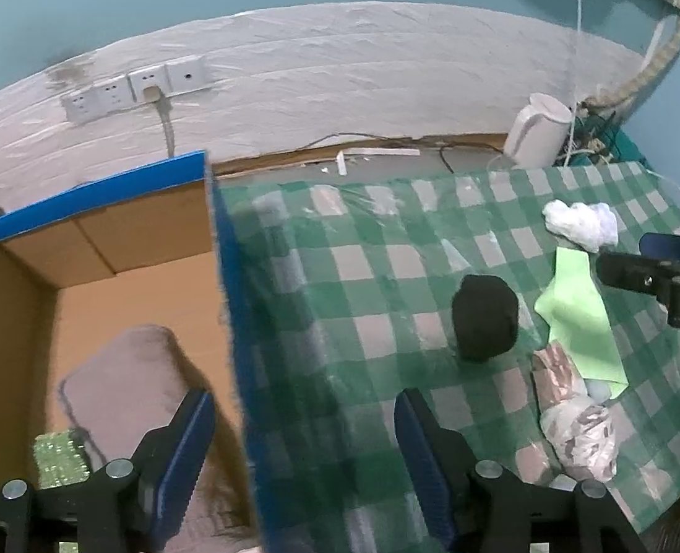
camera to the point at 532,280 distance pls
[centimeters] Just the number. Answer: 34.8
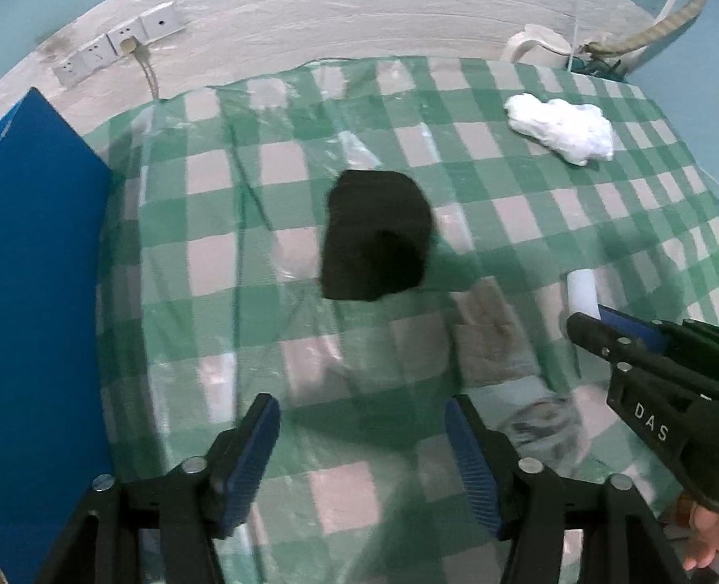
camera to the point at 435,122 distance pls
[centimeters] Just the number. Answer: 22.5
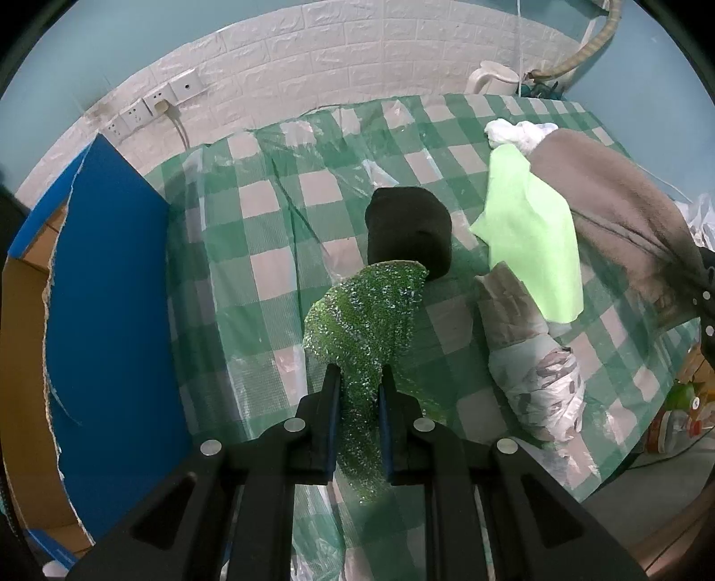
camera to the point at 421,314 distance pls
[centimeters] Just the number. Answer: 18.2
